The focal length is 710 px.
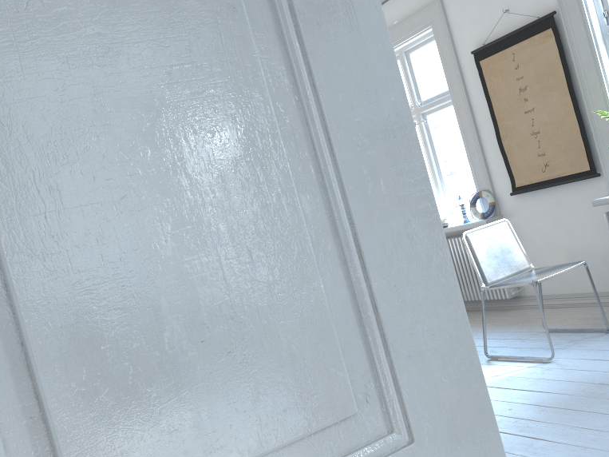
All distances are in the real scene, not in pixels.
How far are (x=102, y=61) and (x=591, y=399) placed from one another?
314 cm

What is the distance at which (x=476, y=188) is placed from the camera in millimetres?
5744

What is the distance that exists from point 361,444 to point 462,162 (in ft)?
17.9

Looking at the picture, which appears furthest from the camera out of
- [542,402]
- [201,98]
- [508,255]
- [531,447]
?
[508,255]

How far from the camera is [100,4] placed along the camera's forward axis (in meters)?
0.67

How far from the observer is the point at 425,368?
81 cm

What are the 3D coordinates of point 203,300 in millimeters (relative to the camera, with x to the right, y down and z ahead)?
(-99, 70, 687)

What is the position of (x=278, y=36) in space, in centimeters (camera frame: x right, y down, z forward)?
(-3, -21, 78)

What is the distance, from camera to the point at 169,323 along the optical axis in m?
0.67

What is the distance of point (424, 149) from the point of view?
633 centimetres

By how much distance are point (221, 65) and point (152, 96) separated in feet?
0.28

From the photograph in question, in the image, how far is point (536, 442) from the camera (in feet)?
9.66

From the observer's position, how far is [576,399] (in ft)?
10.9

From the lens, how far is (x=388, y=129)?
824 mm

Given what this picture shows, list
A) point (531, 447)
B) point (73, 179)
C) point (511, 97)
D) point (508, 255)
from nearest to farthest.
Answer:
1. point (73, 179)
2. point (531, 447)
3. point (508, 255)
4. point (511, 97)

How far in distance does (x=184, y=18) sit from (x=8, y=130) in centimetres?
21

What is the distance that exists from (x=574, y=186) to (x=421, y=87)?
1.76 meters

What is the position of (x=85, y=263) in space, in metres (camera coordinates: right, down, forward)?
(-0.20, 0.03, 0.64)

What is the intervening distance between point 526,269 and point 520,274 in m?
0.09

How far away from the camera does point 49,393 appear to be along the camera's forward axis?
23.9 inches

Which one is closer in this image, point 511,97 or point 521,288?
point 511,97

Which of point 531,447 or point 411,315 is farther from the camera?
point 531,447

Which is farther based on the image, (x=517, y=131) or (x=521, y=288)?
(x=521, y=288)
